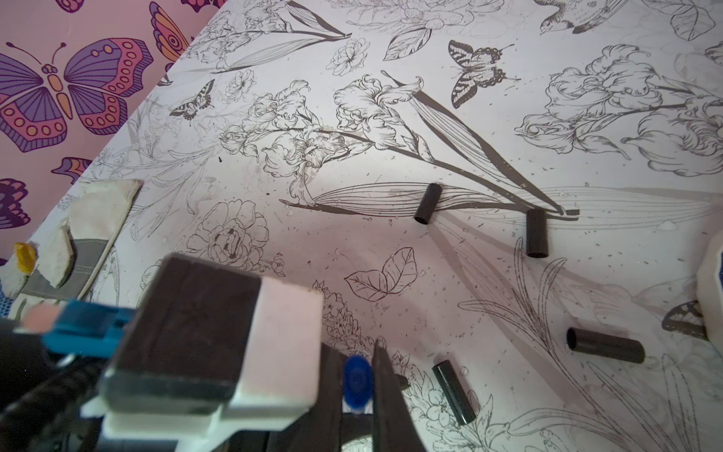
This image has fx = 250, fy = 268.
1. Not the pixel distance, the real one: how far is pixel <623, 33> from pixel <424, 284>, in cm? Round it. Say it as you would aloud.
thirty centimetres
2. Which has the larger depth value, pixel <424, 284> or pixel <398, 38>?
pixel <398, 38>
3. What's the depth to pixel <502, 248>, in cm? Round it. Say it as you would aloud.
twenty centimetres
4. Could you estimate how far pixel <623, 33> is from the camera, in cm? Round it. Say it as you would aloud.
twenty-four centimetres
5. Does the camera see pixel <124, 293> at a greater distance than pixel <96, 122>? Answer yes or no.
no
6. What's the distance to pixel <304, 89> from the camera position, in cm? Round it. Say it as you would aloud.
thirty-five centimetres
7. What's the as-the-crow-flies distance from pixel <96, 122> to pixel <124, 293>, in cm? Round it. Say it as you would aloud.
thirty-seven centimetres
